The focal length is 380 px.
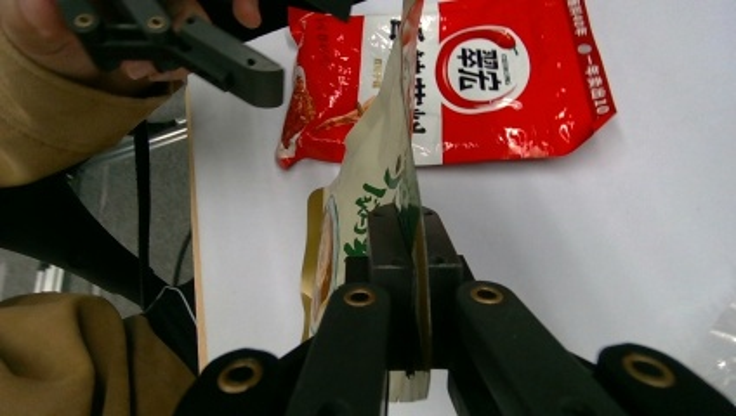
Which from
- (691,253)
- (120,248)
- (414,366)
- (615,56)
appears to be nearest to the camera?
(414,366)

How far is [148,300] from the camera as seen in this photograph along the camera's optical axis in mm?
469

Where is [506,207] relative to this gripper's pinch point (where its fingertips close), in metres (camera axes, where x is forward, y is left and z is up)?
(0.111, -0.073, 0.007)

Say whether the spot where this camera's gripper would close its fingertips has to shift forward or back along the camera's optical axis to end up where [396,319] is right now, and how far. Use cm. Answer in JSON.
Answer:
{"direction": "back", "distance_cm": 3.4}

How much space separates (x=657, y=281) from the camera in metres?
0.191

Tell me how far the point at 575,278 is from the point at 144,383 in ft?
0.969

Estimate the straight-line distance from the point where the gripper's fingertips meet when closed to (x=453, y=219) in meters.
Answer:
0.121

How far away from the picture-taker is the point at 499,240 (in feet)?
0.707

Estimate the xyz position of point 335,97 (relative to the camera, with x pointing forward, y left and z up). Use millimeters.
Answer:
(266, 22, 78)

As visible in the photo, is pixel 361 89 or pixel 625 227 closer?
pixel 625 227

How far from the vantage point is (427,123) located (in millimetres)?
252

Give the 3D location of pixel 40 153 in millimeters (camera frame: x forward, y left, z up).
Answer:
(239, 208, 35)

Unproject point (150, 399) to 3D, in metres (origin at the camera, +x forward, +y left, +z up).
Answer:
(0.263, 0.153, -0.135)

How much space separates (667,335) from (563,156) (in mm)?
109

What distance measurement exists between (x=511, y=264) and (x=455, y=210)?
0.145ft

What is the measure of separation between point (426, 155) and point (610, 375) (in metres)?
0.198

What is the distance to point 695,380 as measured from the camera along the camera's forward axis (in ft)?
0.166

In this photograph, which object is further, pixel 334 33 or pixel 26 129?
pixel 334 33

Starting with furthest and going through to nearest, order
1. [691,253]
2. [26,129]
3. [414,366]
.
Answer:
[26,129], [691,253], [414,366]

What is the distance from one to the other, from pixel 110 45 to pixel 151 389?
241mm

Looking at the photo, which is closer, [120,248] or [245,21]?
[245,21]

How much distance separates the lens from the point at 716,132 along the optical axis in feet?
0.722

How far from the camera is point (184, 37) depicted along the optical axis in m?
0.137

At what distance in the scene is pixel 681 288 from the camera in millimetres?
188

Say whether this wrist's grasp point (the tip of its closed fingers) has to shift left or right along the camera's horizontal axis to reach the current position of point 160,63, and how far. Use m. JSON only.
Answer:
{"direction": "left", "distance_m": 0.092}

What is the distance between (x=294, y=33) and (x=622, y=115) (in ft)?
0.803

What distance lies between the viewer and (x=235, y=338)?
0.220 meters
